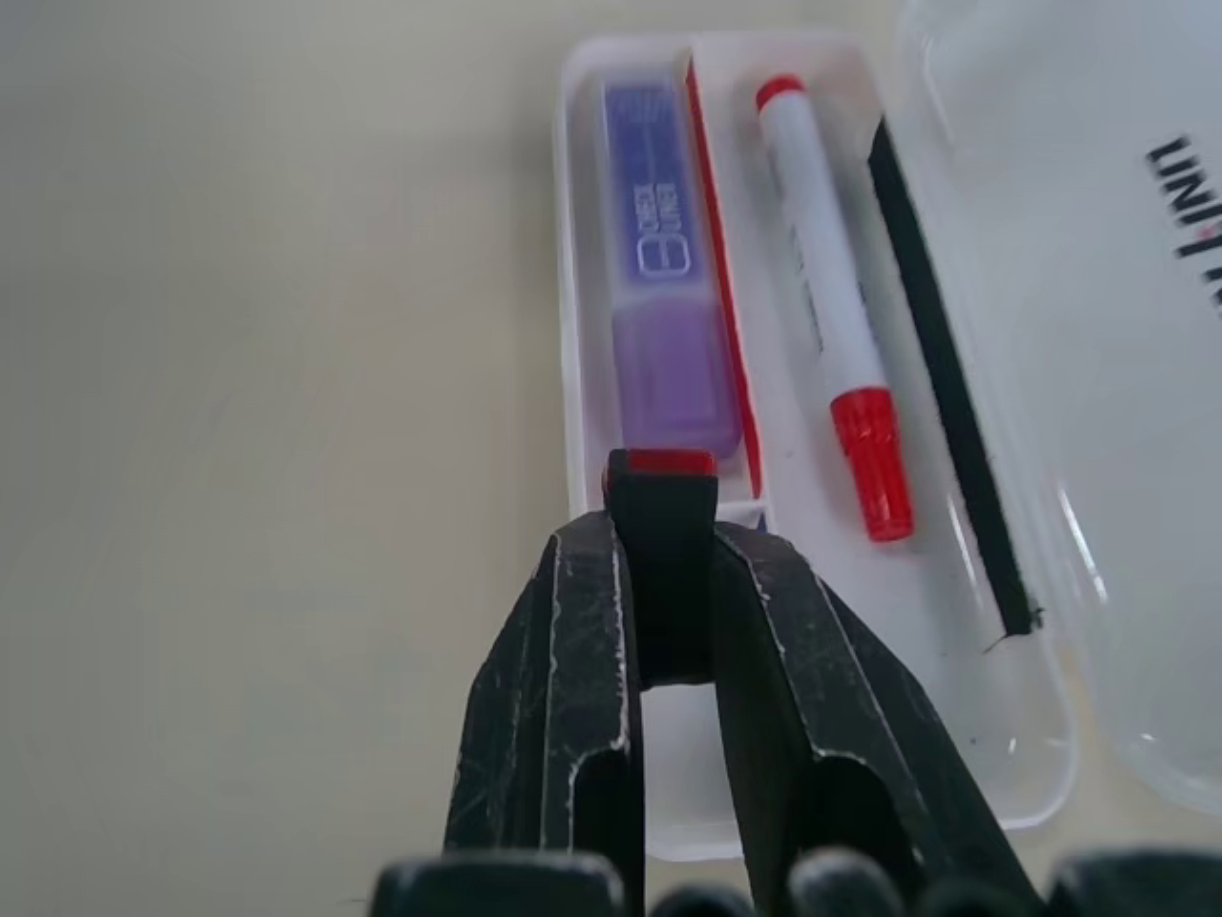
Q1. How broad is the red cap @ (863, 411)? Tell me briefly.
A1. 1.0 cm, roughly.

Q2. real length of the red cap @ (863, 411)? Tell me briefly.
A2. Estimated 3.3 cm.

